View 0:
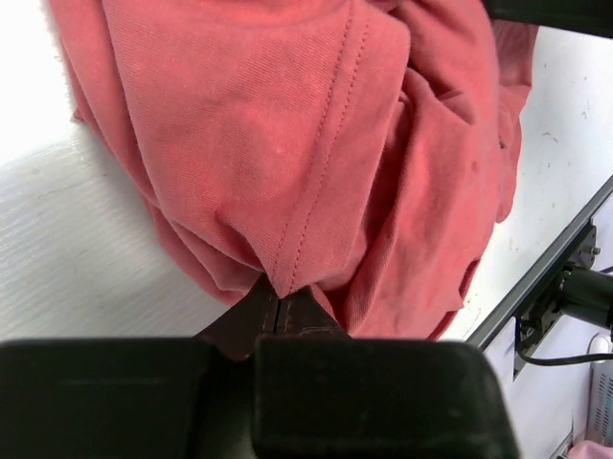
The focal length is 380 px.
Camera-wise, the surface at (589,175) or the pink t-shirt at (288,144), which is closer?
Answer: pink t-shirt at (288,144)
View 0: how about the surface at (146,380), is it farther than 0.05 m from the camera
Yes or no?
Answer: No.
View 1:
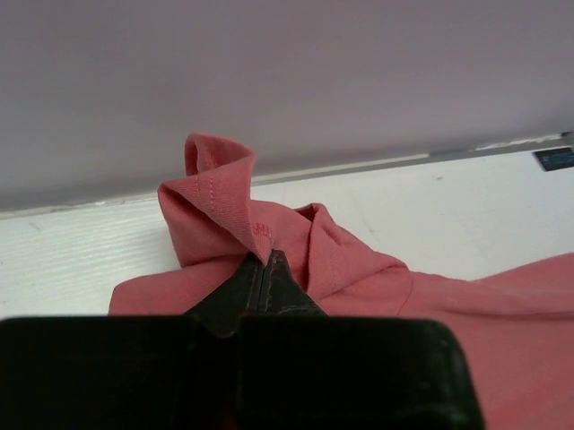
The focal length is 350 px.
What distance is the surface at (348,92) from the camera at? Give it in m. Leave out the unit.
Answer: 0.272
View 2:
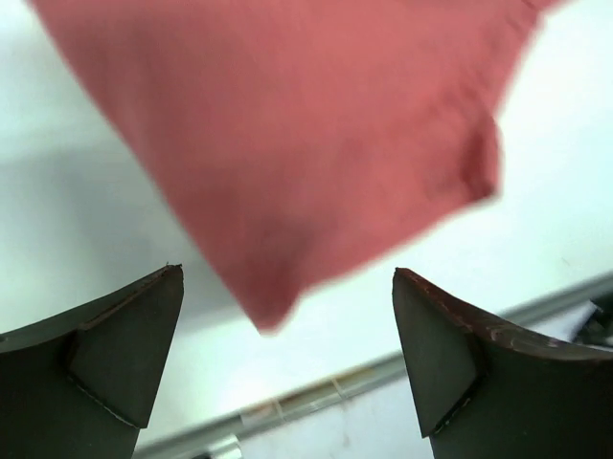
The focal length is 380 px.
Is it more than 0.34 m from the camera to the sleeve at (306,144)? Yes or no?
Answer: No.
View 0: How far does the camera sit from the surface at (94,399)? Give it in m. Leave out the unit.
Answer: 0.031
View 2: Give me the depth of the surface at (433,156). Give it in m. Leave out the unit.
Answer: 0.207
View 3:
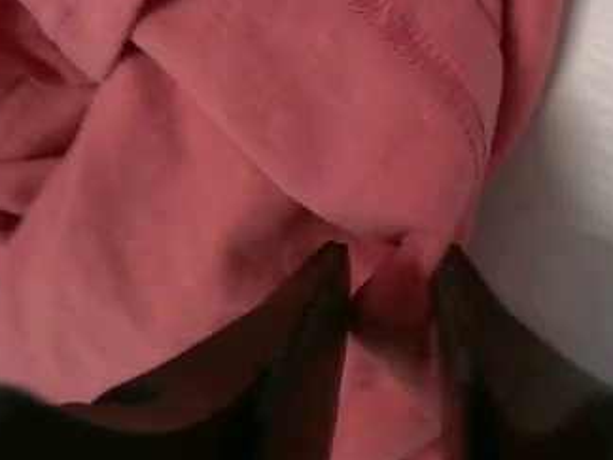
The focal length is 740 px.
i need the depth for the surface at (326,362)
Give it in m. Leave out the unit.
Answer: 0.101
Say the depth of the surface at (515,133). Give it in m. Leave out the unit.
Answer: 0.154
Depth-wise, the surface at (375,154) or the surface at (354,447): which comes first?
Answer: surface at (375,154)
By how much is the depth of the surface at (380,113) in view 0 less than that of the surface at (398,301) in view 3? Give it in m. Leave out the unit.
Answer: 0.030
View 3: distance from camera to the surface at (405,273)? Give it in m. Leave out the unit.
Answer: 0.140
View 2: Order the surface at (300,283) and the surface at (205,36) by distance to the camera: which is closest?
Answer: surface at (205,36)
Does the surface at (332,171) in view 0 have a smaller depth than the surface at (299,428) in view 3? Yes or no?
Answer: No.
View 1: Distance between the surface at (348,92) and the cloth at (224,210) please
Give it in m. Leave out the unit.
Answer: 0.181
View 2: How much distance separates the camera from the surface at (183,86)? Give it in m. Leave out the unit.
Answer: 0.146
